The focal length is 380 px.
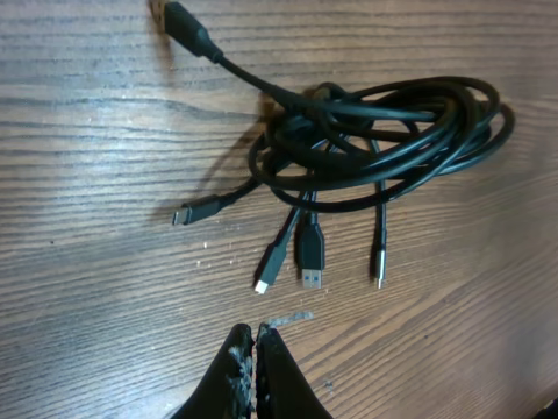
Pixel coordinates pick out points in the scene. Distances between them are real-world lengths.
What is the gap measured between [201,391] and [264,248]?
0.565ft

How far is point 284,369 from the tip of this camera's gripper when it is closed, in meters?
0.027

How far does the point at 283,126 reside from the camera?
0.663ft

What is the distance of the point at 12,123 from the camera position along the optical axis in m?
0.156

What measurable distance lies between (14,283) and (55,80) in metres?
0.093

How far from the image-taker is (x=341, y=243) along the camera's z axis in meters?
0.267

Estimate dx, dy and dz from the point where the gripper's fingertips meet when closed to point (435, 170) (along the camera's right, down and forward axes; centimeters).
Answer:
(6.3, -4.8, 4.7)

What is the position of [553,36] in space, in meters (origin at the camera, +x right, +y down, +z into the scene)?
(0.279, -0.176, 0.397)

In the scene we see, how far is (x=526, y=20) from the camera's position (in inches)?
14.41

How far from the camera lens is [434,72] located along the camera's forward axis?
0.991 feet

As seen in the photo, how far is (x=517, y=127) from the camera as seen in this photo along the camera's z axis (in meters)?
0.378

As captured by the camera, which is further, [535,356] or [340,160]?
[535,356]

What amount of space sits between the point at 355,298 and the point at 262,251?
9.1 cm

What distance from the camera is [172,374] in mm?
208

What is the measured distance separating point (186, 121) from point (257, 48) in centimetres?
6.1

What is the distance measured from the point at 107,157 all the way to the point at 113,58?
0.047 metres

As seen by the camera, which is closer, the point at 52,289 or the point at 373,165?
the point at 373,165

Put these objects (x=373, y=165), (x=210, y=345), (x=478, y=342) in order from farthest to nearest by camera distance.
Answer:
(x=478, y=342) > (x=210, y=345) > (x=373, y=165)

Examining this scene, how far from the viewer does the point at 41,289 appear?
0.551 feet

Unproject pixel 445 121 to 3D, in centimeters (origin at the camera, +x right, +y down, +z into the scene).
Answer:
(6.4, -3.4, 14.8)

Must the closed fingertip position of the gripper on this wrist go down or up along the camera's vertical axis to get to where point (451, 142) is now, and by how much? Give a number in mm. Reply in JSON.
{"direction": "up", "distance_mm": 59}

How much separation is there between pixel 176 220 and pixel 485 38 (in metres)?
0.318

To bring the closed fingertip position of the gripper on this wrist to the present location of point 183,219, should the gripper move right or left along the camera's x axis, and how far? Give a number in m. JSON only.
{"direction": "left", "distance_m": 0.039}

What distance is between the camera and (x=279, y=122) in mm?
205

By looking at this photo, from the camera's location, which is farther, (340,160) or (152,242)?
(152,242)

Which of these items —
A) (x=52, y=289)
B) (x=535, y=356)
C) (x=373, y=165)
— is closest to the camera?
(x=373, y=165)

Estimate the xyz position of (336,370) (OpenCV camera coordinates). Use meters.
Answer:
(0.042, 0.118, 0.278)
